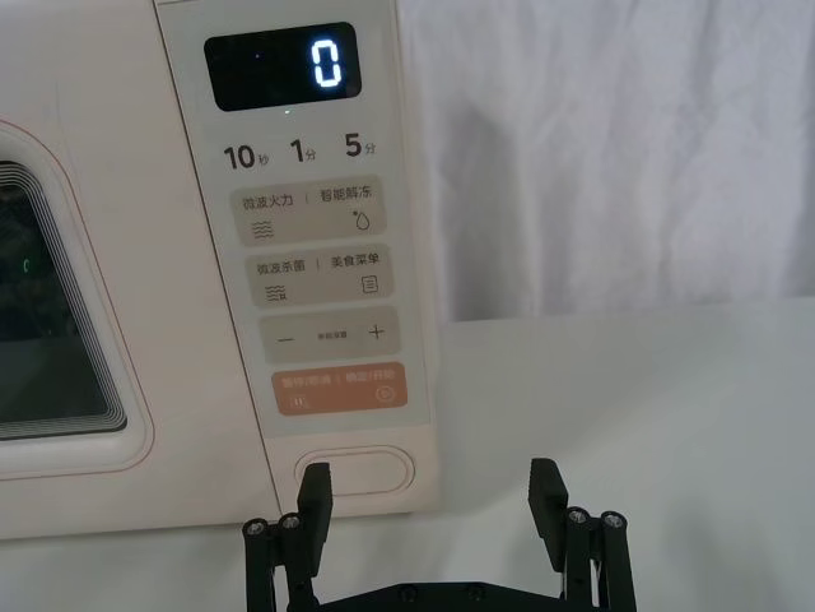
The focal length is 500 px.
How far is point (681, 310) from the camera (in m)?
0.466
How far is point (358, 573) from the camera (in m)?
0.237
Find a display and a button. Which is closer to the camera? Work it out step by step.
Display: pixel (296, 64), depth ≈ 17.2 cm
Button: pixel (375, 471), depth ≈ 23.9 cm
Compare the depths: 17.2 < 23.9
Answer: display
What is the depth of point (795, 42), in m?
0.449
